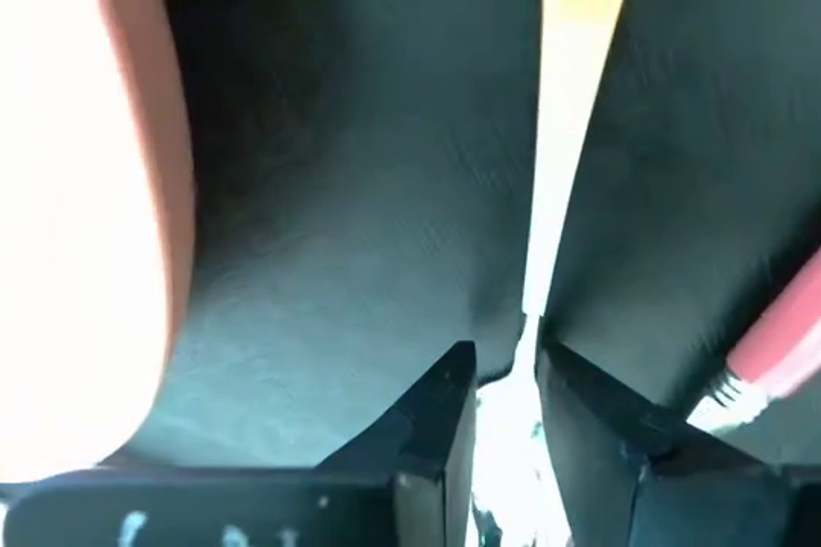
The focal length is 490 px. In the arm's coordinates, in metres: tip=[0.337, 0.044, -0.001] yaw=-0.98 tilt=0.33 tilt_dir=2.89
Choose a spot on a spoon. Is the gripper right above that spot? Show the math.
Spoon: pixel (548, 183)
Where the gripper would land: (520, 355)
Error right in the image ≈ 0.003 m
Error up in the image ≈ 0.041 m
Image right, in the arm's axes = (cos(yaw), sin(yaw)) = (cos(-0.98), sin(-0.98)) = (0.557, -0.830)
Image up, in the arm's axes = (-sin(yaw), cos(yaw)) = (0.830, 0.557)
Move = error right * image right + error up * image up = 0.003 * (0.557, -0.830) + 0.041 * (0.830, 0.557) = (0.036, 0.020) m
Target = tip + move = (0.337, 0.044) + (0.036, 0.020) = (0.373, 0.064) m
Length of the move = sqrt(0.036^2 + 0.020^2) = 0.041 m
Lined up (within 0.02 m)? 0.041 >= 0.02, so no
